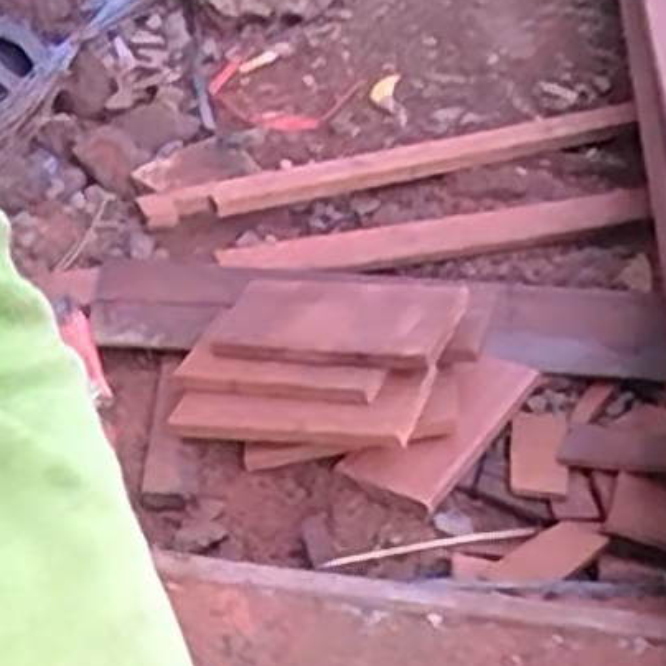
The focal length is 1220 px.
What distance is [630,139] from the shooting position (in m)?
0.99

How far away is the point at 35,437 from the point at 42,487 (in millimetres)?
12

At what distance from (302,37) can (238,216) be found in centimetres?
28.1

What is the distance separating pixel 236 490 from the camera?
711 mm

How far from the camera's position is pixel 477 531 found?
0.68m

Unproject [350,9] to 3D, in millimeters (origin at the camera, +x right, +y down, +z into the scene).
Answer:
(16, -296, 1182)

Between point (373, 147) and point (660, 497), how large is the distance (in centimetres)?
42.2

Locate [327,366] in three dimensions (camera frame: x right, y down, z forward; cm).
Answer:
(-0.3, 2.0, 69.5)

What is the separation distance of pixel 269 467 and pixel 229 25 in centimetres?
55.1

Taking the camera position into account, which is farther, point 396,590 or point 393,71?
point 393,71

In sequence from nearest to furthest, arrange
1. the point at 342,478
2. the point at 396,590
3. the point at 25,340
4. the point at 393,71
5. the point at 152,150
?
the point at 25,340
the point at 396,590
the point at 342,478
the point at 152,150
the point at 393,71

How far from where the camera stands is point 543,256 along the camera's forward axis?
2.876ft

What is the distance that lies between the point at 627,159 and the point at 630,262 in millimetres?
160

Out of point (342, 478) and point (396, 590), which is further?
point (342, 478)

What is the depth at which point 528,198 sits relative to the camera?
36.59 inches

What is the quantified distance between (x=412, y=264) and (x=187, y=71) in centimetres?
34.0

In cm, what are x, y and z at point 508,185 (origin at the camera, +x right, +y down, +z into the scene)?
(13.2, -10.9, 94.2)

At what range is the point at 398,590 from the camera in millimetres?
569

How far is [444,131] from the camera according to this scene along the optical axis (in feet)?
3.26

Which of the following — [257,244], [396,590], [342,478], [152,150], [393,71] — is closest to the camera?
[396,590]

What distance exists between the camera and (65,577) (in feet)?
0.94

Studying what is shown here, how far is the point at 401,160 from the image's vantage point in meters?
0.96
